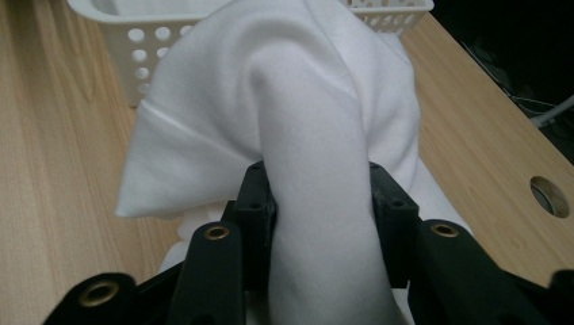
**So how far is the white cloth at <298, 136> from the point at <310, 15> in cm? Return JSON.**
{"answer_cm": 4.1}

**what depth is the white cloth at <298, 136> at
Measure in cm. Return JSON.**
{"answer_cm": 7.9}

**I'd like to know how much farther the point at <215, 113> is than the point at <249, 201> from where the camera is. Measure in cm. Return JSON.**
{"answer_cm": 2.1}

